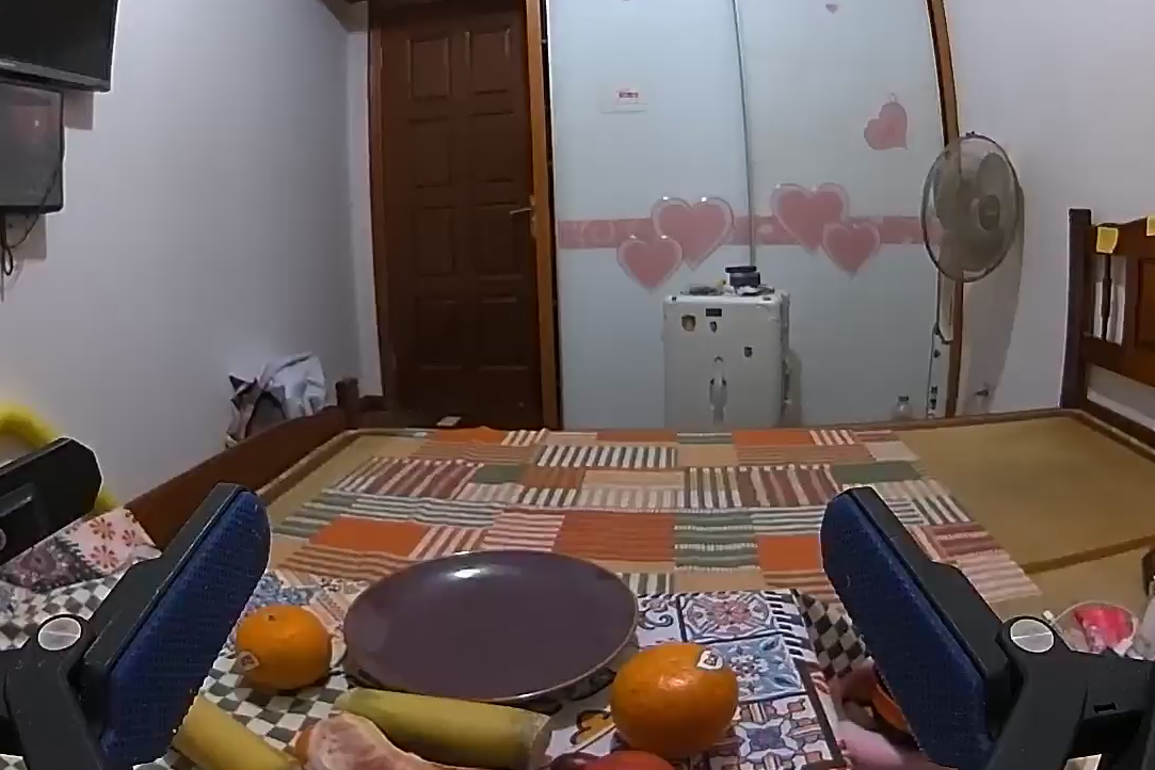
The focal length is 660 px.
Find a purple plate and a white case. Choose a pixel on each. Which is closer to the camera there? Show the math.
Purple plate: pixel (486, 627), depth ≈ 41.4 cm
White case: pixel (723, 342), depth ≈ 187.2 cm
Compare the depths: 41.4 < 187.2
Answer: purple plate
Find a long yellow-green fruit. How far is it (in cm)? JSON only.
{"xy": [439, 727], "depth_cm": 27.7}
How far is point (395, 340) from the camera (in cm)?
307.7
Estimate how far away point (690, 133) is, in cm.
219.3
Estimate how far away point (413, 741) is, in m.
0.275
